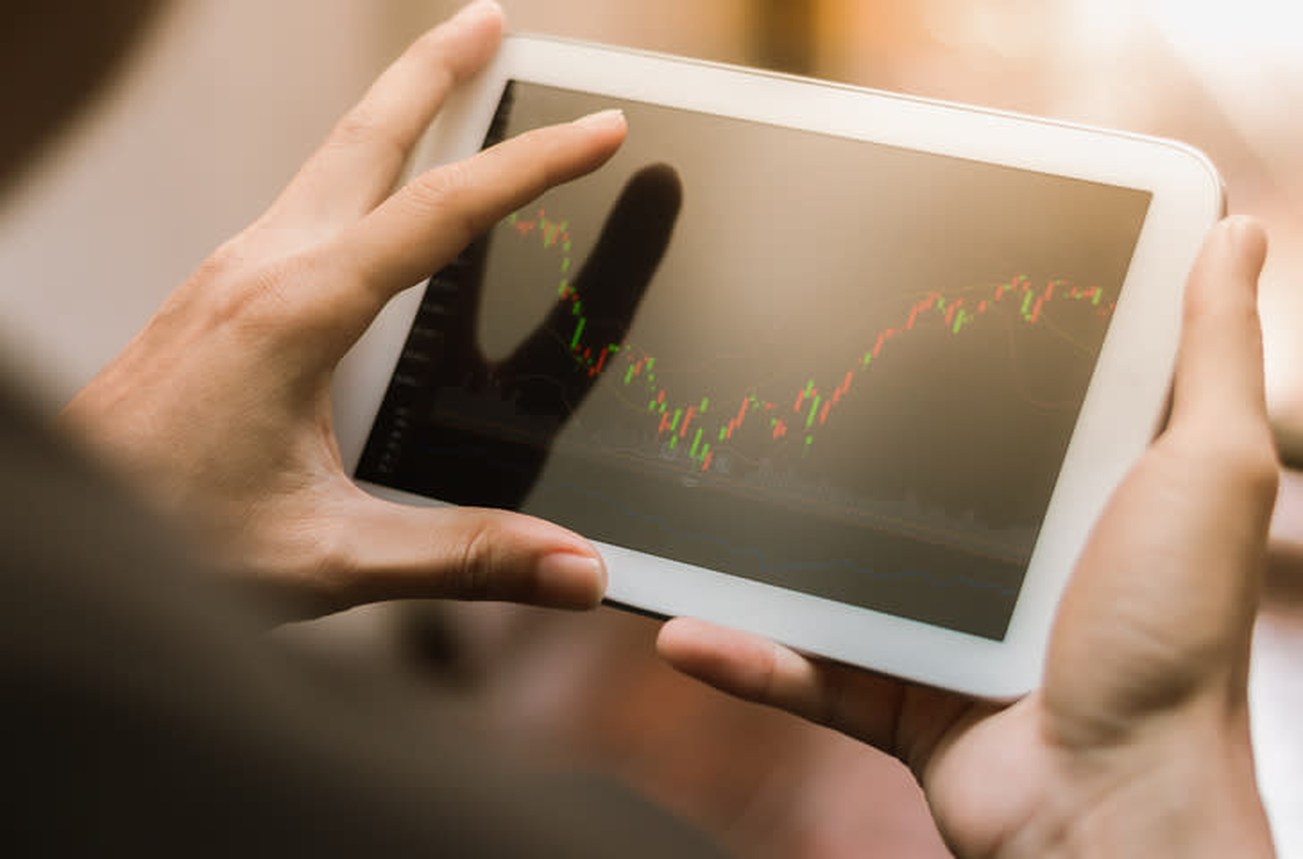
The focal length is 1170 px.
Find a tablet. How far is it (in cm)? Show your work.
Position in the image: (795, 353)
Edges: (380, 324), (1167, 382)
Span in the image = √((1167 − 380)² + (382 − 324)²) = 789 px
Actual span ≈ 18.0 cm
Depth = focal length × actual span / span in the image = 1170 × 18.0 / 789 = 26.7 cm
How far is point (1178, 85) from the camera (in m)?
0.354
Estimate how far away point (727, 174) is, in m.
0.277
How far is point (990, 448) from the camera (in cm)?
25.4
